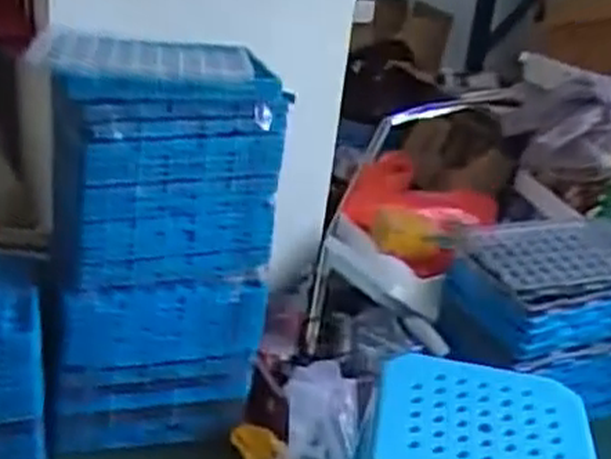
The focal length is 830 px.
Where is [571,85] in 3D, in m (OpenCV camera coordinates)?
(0.713, -0.387, 2.195)

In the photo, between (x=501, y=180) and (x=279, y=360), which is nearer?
(x=279, y=360)

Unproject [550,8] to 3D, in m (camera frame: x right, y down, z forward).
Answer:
(0.725, -0.652, 2.419)

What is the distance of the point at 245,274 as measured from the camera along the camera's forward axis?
1625mm

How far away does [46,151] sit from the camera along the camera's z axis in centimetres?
164.3

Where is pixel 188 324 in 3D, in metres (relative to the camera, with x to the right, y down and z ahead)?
(-0.223, 0.180, 1.587)

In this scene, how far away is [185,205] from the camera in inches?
59.65

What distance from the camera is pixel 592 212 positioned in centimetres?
220.8

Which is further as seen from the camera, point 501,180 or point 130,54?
point 501,180

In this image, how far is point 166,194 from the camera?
1.496 meters

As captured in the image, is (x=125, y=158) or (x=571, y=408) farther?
(x=125, y=158)

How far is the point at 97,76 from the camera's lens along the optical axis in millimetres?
1379

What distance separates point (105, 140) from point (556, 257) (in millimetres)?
995

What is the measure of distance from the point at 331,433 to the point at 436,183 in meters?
1.215

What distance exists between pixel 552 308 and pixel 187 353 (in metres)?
0.752

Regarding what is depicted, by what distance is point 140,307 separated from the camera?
153.0 cm

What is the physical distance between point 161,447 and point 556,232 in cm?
99.3

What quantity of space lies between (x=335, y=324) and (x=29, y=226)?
0.734 meters

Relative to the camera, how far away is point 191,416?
164.5cm

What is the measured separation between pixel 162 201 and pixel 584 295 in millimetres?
910

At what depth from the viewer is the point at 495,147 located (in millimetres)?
2299

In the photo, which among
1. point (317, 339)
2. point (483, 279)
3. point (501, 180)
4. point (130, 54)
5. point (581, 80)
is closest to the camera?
point (130, 54)

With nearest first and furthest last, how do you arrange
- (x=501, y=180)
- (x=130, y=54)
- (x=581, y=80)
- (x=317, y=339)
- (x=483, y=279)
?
(x=130, y=54) < (x=483, y=279) < (x=317, y=339) < (x=581, y=80) < (x=501, y=180)
